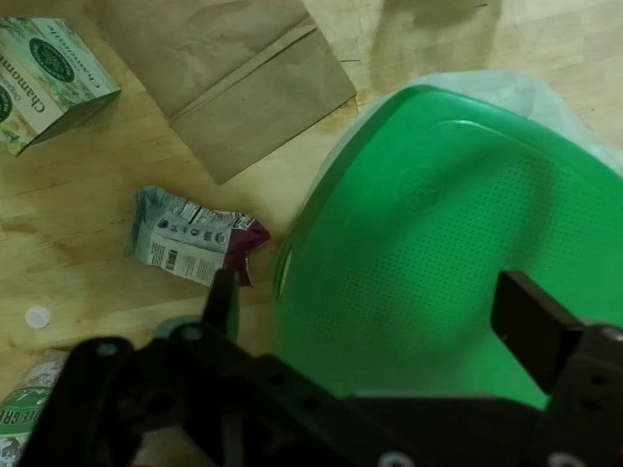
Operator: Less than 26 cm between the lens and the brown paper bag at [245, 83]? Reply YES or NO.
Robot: NO
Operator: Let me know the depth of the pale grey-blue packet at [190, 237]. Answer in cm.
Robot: 46.1 cm
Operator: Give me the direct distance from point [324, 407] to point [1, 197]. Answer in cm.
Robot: 53.4 cm
